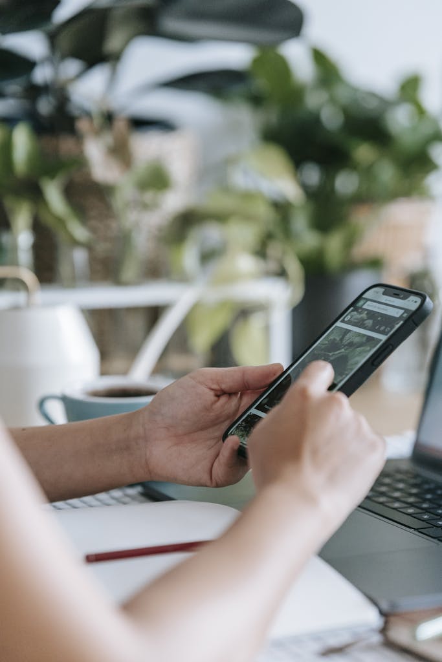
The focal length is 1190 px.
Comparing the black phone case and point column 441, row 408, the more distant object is point column 441, row 408.
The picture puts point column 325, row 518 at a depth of 63.9 centimeters.
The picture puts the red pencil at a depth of 75.1 centimeters.
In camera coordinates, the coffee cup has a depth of 104.0 centimeters.
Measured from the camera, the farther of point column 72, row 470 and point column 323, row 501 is point column 72, row 470.
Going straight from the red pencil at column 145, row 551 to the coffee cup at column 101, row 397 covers 30.6 centimeters.
